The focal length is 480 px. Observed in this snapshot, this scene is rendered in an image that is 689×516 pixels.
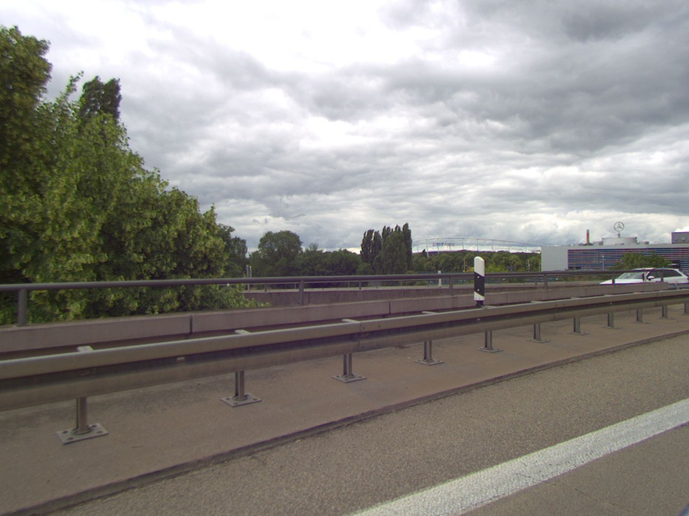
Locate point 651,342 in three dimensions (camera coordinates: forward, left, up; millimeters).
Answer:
(8181, -5043, -1333)

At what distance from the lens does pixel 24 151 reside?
7.25 m

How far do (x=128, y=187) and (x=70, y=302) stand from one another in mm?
2260

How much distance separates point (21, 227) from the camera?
716 centimetres

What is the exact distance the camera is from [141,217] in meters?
8.37

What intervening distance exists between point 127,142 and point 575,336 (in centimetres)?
854

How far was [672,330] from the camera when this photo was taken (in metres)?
9.10

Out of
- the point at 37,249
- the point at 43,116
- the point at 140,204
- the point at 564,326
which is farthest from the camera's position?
the point at 564,326

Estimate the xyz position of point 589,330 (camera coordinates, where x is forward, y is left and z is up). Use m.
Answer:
(8.68, -4.28, -1.22)

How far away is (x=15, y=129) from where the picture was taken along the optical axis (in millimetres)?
6998

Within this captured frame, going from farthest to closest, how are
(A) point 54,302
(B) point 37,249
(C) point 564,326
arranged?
1. (C) point 564,326
2. (B) point 37,249
3. (A) point 54,302

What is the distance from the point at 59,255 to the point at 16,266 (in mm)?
1297

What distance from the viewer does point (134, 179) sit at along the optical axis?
9.25m

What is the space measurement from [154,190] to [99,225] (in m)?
1.91

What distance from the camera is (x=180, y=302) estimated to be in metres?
8.46

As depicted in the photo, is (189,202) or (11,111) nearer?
(11,111)

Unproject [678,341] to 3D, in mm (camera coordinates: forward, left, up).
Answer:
(8364, -5596, -1345)

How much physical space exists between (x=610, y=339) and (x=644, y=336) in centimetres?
84

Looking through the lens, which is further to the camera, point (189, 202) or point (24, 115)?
point (189, 202)

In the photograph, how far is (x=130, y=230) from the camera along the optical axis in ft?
26.7

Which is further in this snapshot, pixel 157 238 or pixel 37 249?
pixel 157 238

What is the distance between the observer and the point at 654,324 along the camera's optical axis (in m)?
9.74

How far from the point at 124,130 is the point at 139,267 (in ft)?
9.02
